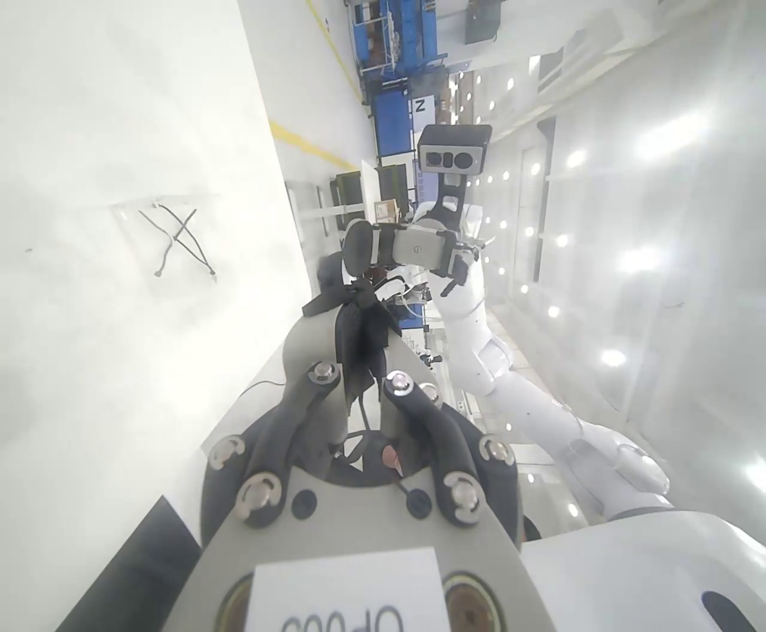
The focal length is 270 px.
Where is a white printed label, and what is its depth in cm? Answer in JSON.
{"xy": [392, 591], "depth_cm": 4.8}
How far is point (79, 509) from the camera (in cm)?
19.6
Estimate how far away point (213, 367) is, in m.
0.332
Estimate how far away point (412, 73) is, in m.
4.751
